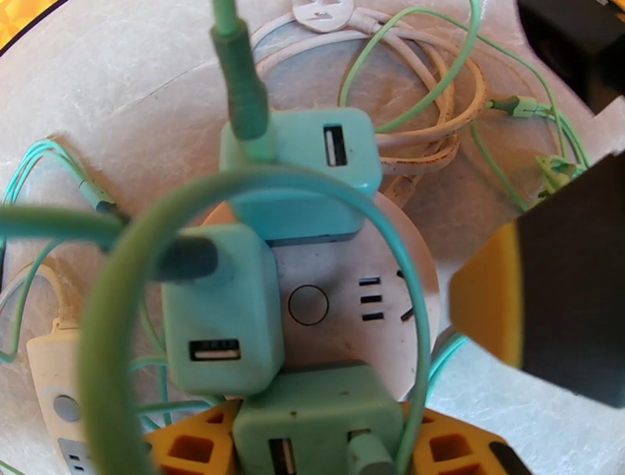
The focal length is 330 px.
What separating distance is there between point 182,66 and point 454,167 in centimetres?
16.8

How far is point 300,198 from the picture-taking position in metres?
0.078

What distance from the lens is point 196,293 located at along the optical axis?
71mm

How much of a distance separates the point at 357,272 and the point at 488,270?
0.161 feet

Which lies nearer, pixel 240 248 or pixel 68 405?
pixel 240 248

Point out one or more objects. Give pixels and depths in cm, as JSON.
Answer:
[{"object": "round white plastic socket hub", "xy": [344, 304], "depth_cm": 11.5}, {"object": "mint-green cube plug", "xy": [312, 414], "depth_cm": 6.4}]

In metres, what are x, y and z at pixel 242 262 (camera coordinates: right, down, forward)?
(-0.016, 0.003, 0.073)

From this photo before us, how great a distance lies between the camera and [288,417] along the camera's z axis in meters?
0.064

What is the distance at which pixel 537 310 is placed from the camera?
63mm

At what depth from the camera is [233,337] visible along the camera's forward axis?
0.070 metres

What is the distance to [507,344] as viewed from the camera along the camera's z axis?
2.69 inches

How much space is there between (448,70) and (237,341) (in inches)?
7.42

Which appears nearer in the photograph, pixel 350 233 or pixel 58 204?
pixel 350 233

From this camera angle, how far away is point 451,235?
0.499 feet

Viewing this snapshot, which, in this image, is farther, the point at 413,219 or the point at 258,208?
the point at 413,219

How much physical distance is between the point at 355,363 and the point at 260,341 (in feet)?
0.144

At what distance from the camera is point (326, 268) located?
4.57 inches

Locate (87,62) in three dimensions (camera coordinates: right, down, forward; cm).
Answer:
(-17.0, -14.0, 16.3)
